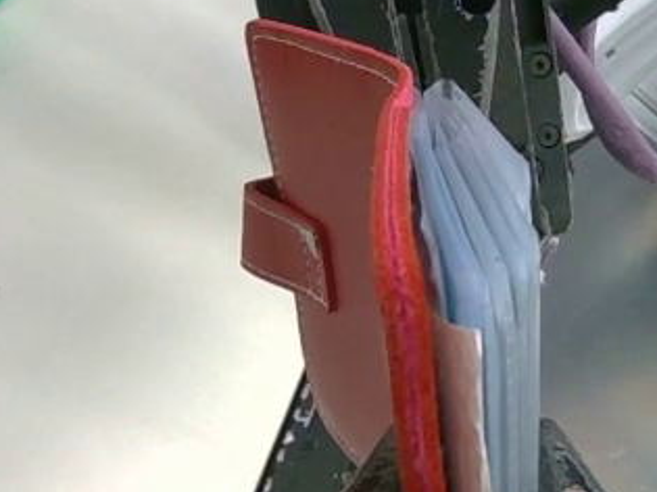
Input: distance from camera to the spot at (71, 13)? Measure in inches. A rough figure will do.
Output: About 24 inches.
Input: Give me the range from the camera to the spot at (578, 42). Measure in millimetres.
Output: About 317 millimetres.
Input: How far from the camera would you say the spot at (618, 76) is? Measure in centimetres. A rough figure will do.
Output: About 55 centimetres.
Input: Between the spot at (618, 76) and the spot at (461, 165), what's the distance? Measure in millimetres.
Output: About 488 millimetres.
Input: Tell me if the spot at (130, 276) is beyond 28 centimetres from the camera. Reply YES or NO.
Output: YES.
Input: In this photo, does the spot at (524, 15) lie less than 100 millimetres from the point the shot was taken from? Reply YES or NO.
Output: NO.
